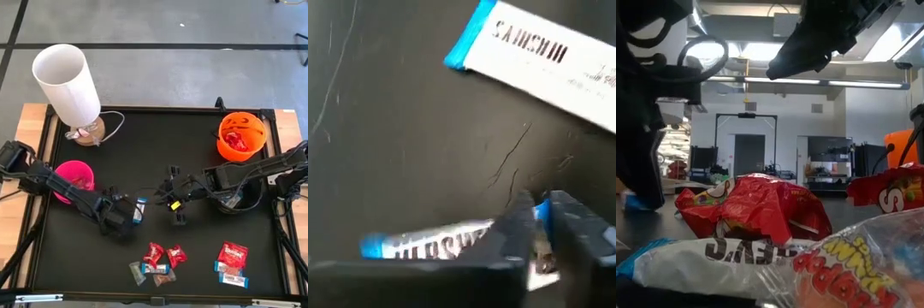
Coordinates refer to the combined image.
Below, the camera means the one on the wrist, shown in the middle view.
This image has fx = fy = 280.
From where this photo was taken, how far away is the blue-and-white candy bar @ [441, 245]?
10.8 cm
How far away from the viewer does the spot at pixel [308, 39] sit?
15.2 cm
So which is further, the spot at pixel [329, 147] or the spot at pixel [545, 132]?
the spot at pixel [329, 147]
Is the spot at pixel [475, 137] or the spot at pixel [343, 30] the nearer one?
the spot at pixel [475, 137]
From the camera, how far is the spot at pixel [451, 48]?
12.7 cm
Could you check if the spot at pixel [447, 150] is closer to the camera than 5 cm?
no
